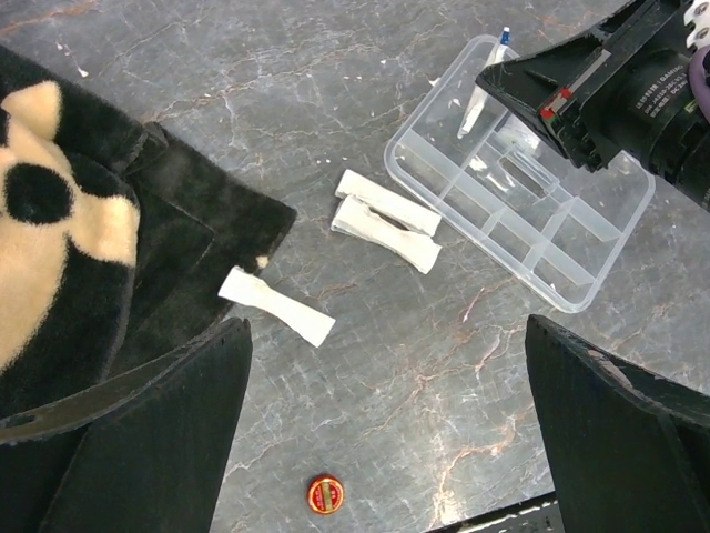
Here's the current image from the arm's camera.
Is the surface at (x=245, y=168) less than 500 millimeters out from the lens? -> Yes.
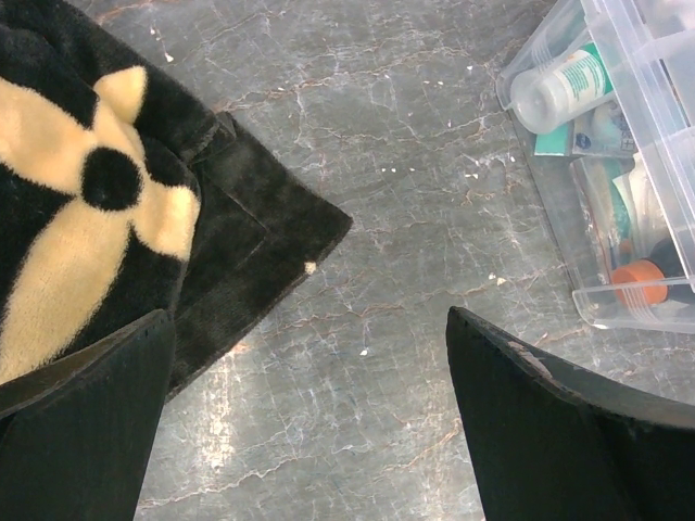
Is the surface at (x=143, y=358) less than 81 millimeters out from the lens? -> No.
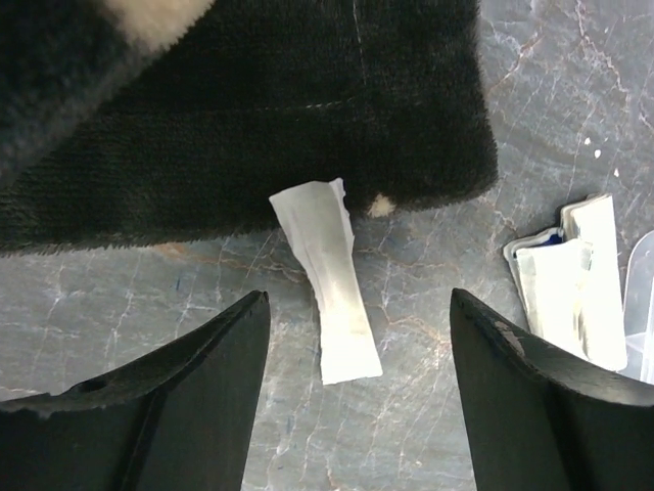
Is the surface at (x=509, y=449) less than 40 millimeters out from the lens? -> No.
